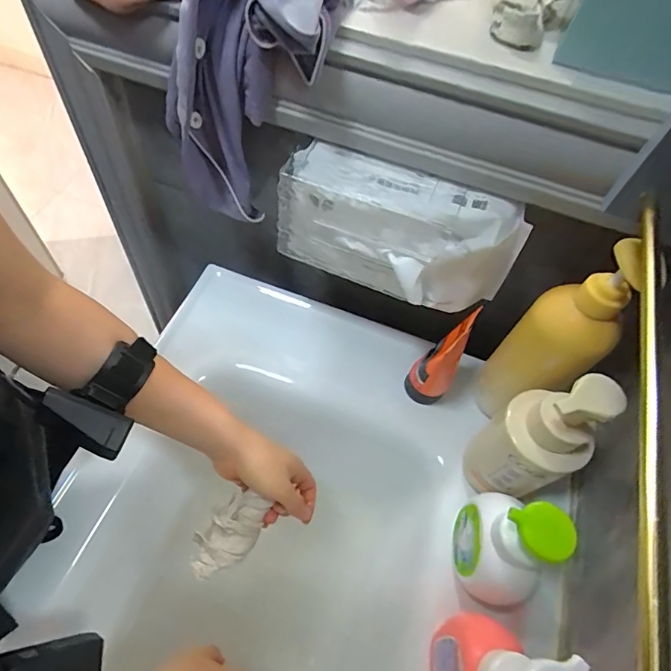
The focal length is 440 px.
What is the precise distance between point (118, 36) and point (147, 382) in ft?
1.107

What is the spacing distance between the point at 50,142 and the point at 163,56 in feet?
6.583

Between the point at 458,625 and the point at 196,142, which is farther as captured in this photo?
the point at 196,142

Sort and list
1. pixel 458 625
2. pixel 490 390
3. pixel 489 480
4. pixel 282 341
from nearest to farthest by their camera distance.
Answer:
pixel 458 625, pixel 489 480, pixel 490 390, pixel 282 341

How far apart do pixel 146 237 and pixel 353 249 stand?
391mm

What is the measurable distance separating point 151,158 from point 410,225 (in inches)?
14.58

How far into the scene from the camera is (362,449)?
558mm

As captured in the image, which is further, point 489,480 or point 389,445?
point 389,445

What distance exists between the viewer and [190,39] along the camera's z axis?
0.385m

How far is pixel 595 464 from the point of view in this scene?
1.489ft

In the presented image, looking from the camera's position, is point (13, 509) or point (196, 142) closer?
point (13, 509)

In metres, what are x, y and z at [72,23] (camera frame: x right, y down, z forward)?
(-0.261, -0.308, 0.439)

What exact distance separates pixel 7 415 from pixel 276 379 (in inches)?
11.83

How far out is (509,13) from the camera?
0.384 meters

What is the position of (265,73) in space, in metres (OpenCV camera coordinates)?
(-0.065, -0.235, 0.412)

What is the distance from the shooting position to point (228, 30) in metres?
0.387

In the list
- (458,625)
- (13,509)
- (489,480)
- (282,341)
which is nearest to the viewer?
(13,509)

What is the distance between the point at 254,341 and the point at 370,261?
0.218 metres

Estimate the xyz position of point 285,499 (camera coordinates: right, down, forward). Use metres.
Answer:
(-0.049, 0.159, 0.416)

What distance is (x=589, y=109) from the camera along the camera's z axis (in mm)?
371

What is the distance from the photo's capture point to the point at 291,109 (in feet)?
1.429

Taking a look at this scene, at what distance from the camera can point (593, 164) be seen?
381 mm

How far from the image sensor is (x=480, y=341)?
0.650 metres
